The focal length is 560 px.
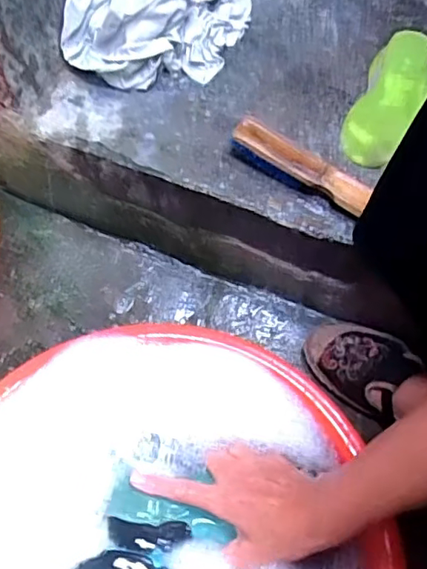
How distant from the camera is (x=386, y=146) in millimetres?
660

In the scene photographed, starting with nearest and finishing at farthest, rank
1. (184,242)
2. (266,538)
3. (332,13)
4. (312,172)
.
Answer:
(266,538) → (312,172) → (184,242) → (332,13)

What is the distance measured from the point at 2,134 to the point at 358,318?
49.4cm

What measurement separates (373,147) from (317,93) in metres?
0.112

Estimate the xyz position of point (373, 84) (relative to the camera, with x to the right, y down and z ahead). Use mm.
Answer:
(202, -252, 718)

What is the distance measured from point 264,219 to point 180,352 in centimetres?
18.7

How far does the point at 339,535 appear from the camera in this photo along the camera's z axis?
423 mm

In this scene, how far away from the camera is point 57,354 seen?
553 mm

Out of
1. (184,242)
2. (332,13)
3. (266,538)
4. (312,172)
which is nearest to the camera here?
(266,538)

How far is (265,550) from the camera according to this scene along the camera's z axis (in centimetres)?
44.7

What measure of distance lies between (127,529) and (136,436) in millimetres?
78

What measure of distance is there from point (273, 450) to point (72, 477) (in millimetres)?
180

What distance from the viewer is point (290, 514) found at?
44.4cm

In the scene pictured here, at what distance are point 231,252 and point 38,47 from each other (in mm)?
336

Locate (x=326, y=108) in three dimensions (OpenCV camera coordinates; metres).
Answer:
(0.139, -0.217, 0.700)

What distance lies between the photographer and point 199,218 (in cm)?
68.0

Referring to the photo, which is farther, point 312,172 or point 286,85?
point 286,85

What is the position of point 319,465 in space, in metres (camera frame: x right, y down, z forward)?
(0.094, 0.161, 0.502)

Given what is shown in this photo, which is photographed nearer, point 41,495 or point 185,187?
point 41,495

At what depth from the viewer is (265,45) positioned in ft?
2.541

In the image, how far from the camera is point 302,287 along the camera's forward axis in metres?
0.698

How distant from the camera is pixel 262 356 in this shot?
552 millimetres

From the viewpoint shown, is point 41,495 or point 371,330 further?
point 371,330
